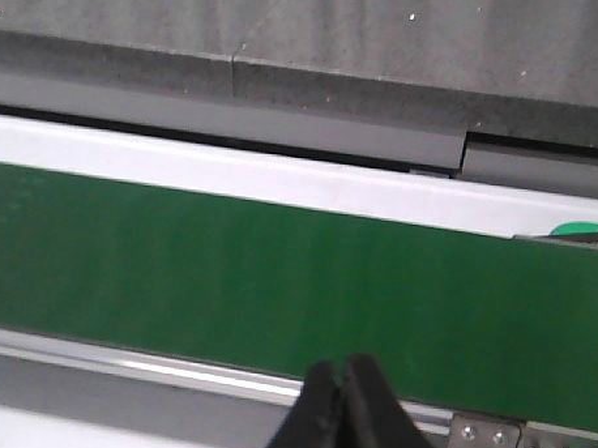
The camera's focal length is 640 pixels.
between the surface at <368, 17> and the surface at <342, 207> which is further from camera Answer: The surface at <368, 17>.
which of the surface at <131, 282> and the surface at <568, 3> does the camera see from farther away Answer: The surface at <568, 3>.
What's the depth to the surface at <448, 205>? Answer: 57.3 cm.
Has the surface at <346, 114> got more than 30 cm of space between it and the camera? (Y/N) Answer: Y.
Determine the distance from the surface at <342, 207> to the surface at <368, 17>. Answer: 22.9 cm.
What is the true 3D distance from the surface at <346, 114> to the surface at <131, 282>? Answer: 28.9 cm.
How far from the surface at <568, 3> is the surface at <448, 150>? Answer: 28.2 cm.
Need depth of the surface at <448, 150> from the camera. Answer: 59.7 cm.
